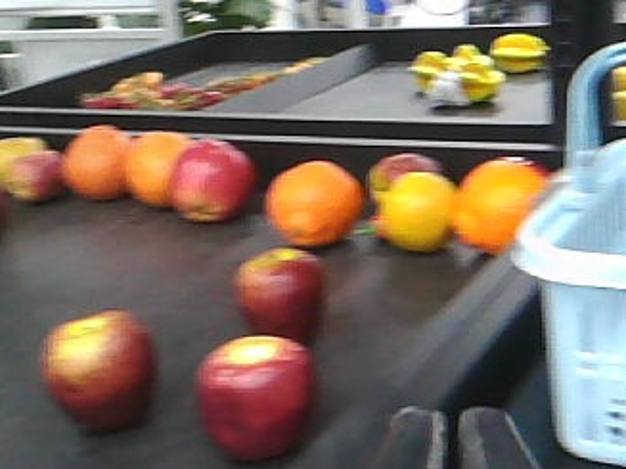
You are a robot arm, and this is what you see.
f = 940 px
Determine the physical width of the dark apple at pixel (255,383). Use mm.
74 mm
